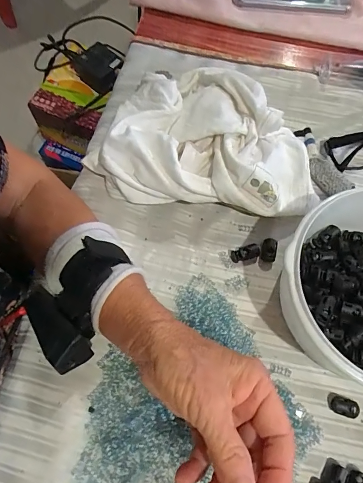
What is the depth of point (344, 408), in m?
0.287
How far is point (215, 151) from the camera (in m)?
0.334
